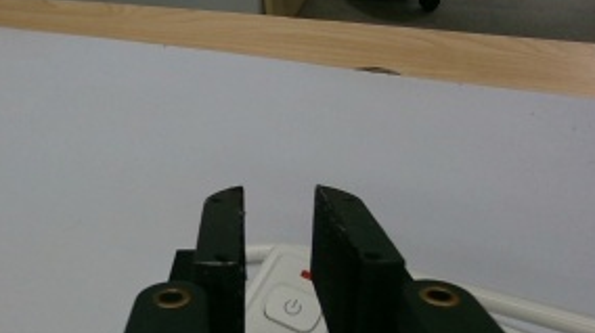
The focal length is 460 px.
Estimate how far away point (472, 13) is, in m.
1.562
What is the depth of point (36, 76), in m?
0.329
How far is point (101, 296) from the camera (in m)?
0.193
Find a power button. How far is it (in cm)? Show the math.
Pixel: (292, 304)
Edges: (287, 325), (299, 292)
Apparent span = √((299 - 287)² + (325 - 292)²) = 35 px
True span ≈ 1.2 cm
Distance from the camera = focal length × true span / apparent span = 460 × 1.2 / 35 = 15.8 cm
